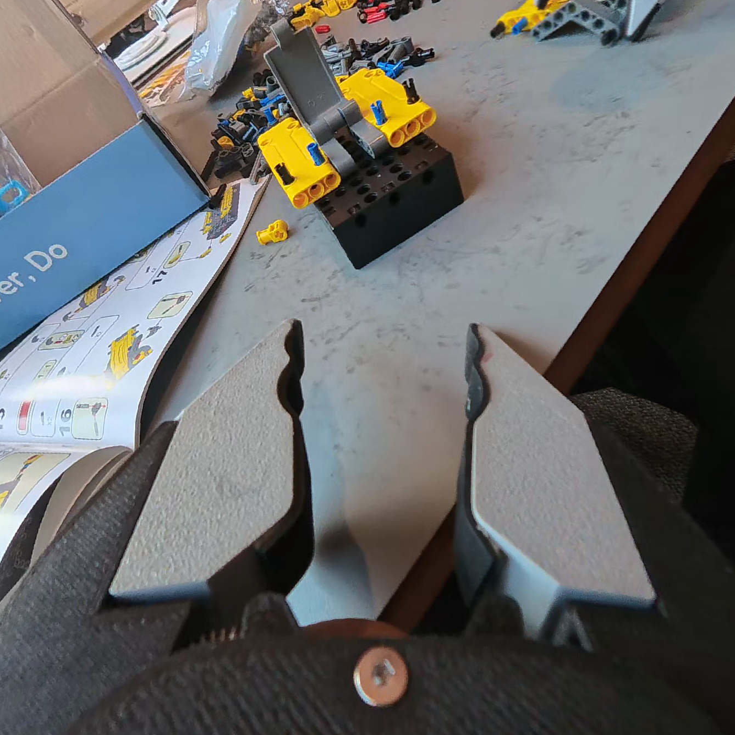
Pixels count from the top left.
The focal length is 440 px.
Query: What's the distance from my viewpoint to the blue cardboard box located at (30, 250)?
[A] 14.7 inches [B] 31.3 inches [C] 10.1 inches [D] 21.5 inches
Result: [C]
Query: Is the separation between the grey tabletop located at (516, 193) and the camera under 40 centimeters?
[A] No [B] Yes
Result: [B]
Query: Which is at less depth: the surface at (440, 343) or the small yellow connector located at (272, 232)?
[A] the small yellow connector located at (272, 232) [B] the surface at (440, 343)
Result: [B]
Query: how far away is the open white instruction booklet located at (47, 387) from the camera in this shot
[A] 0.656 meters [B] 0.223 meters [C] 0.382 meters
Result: [B]
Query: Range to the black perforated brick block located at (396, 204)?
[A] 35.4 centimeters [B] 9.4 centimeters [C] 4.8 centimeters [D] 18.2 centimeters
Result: [D]
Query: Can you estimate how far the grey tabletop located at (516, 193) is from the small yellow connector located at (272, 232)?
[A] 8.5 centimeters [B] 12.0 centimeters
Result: [B]
